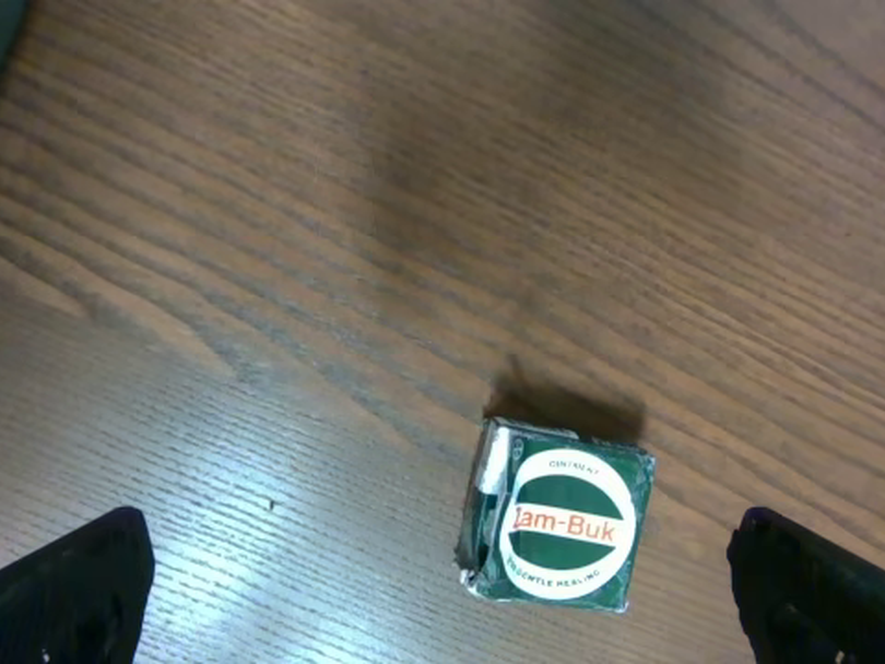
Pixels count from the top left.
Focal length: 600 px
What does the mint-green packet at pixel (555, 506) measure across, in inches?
about 2.5in
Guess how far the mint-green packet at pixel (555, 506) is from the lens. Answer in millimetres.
about 217mm
